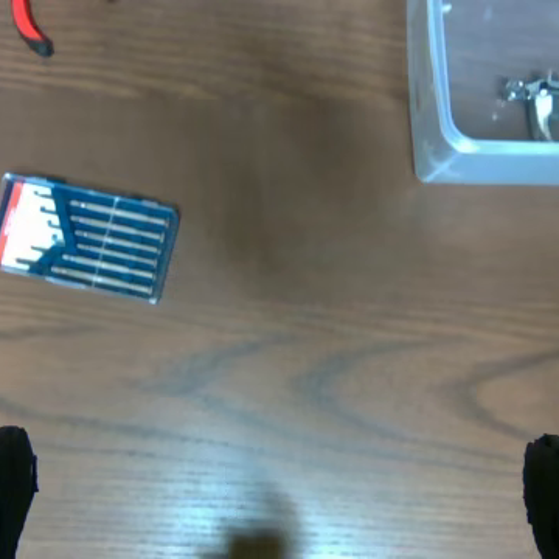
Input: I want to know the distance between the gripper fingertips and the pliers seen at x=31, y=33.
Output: 0.418 m.
